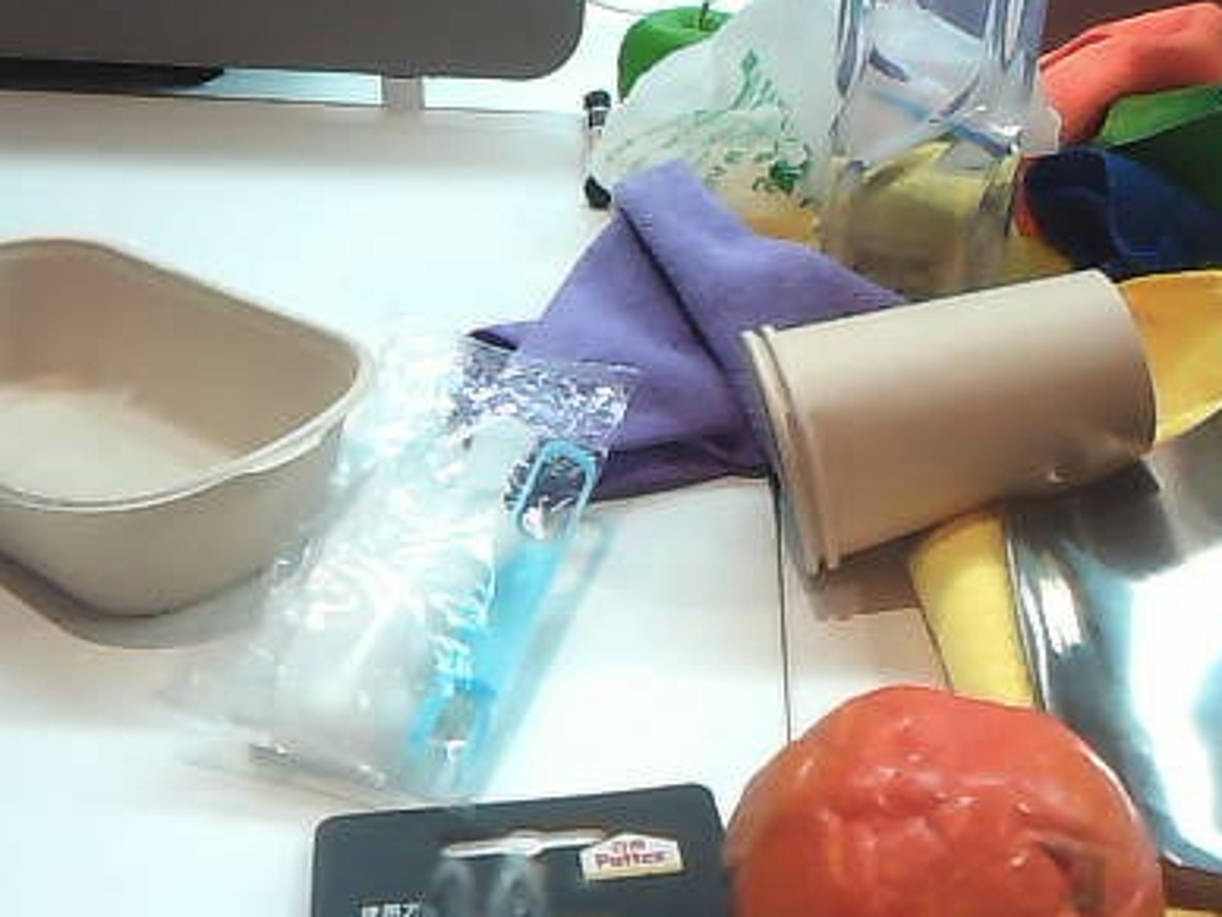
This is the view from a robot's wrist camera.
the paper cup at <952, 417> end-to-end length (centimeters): 9.9
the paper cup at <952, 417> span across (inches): 2.2
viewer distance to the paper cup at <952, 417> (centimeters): 36.9
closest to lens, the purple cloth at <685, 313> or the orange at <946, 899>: orange
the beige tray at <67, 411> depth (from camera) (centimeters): 47.6
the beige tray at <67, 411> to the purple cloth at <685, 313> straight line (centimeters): 20.8
